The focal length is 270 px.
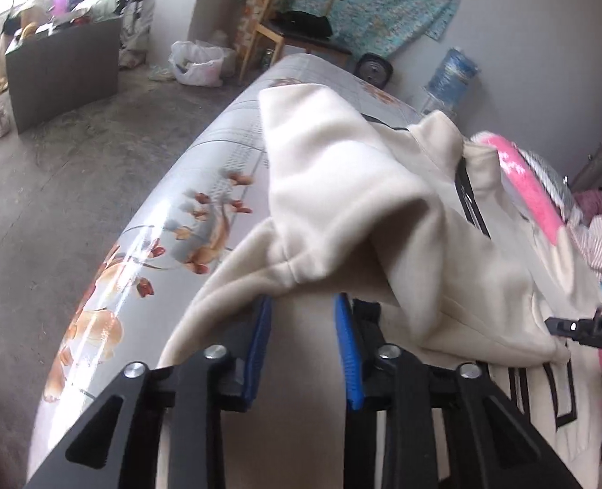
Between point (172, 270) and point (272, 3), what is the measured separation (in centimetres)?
171.9

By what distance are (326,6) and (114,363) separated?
1.994 m

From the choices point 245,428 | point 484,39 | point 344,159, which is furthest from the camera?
point 484,39

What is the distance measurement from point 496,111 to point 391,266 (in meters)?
2.328

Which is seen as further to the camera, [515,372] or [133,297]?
[515,372]

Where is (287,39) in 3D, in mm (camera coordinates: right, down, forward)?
(-61, -880, 926)

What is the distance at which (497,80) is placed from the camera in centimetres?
136.4

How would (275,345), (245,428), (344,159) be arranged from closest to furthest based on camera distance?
(245,428) < (275,345) < (344,159)

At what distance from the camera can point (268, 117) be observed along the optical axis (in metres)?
0.189

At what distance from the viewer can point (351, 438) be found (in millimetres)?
96

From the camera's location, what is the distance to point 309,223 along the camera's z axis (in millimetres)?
132

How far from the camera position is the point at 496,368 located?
0.476 feet

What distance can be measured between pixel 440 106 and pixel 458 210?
167.8 cm

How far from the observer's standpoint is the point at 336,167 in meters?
0.136

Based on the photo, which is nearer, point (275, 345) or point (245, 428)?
point (245, 428)

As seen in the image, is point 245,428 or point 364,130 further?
point 364,130

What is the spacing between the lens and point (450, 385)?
0.213 ft

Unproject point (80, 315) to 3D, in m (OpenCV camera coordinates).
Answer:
(-0.111, 0.037, 0.100)

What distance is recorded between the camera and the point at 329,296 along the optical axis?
0.138 metres

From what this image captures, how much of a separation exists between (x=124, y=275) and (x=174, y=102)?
122.2 cm

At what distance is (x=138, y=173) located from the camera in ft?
2.416

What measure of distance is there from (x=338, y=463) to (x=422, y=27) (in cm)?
209.2

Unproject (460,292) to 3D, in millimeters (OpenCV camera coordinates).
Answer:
(114, 35, 169)
